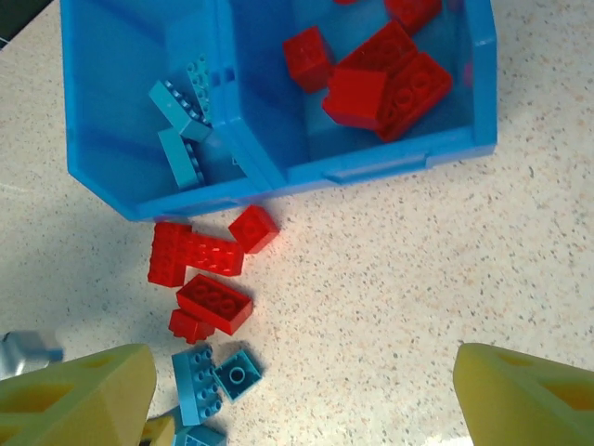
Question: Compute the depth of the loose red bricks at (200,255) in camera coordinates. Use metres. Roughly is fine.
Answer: 0.34

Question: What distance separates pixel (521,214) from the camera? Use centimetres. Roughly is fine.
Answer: 26

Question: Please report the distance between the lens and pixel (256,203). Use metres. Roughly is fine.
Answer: 0.34

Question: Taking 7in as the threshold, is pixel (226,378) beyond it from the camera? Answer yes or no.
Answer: yes

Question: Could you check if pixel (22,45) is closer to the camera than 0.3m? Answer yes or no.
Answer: no

